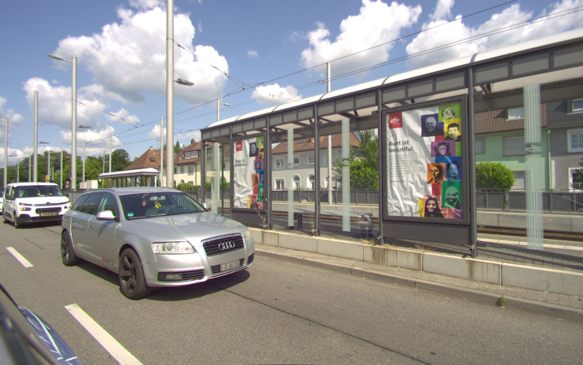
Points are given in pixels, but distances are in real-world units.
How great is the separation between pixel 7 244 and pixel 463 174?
430 inches

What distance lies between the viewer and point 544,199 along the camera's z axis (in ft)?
12.5

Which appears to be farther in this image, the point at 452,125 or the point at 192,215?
the point at 192,215

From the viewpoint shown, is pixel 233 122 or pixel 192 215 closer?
pixel 192 215

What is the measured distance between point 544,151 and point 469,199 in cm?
102

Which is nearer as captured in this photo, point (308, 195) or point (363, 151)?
point (308, 195)

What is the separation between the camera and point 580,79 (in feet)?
16.1

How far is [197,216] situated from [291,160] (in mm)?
2436

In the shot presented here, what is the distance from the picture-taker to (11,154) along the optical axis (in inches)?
1630

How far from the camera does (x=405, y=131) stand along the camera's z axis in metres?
5.01

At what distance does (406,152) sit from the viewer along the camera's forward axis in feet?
16.3

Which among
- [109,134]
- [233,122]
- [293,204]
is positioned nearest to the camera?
[293,204]

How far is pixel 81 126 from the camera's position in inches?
716

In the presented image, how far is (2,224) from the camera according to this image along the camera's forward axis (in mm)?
13185

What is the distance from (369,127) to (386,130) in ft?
6.91

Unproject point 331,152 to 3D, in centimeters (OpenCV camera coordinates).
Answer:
(539, -336, 3642)

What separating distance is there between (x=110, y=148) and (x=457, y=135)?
45.7 m

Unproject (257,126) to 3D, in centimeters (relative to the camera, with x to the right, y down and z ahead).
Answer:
(-72, -128, 733)

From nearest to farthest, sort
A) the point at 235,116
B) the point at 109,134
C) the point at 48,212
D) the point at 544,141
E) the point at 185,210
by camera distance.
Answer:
the point at 544,141, the point at 185,210, the point at 235,116, the point at 48,212, the point at 109,134

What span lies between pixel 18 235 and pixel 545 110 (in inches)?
541

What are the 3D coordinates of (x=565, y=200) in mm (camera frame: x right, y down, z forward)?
(10767, 715, 11716)

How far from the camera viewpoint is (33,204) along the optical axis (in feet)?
38.6

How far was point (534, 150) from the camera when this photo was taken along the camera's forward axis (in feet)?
12.9
